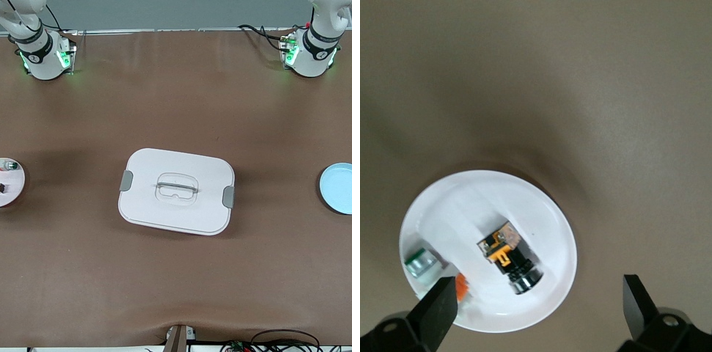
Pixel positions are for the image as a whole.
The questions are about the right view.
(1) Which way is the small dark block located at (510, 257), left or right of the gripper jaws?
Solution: Left
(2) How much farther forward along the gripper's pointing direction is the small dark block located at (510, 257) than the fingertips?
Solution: 10.5 cm
